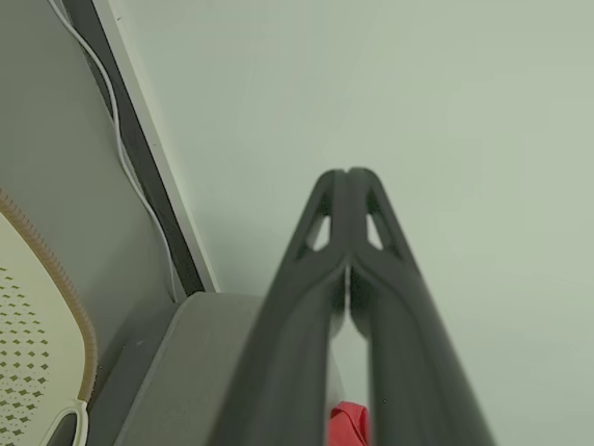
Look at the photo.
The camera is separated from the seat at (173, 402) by 62.3 centimetres.
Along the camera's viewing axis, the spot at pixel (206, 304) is 72.5 centimetres out.
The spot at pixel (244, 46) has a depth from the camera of 63.0 centimetres.
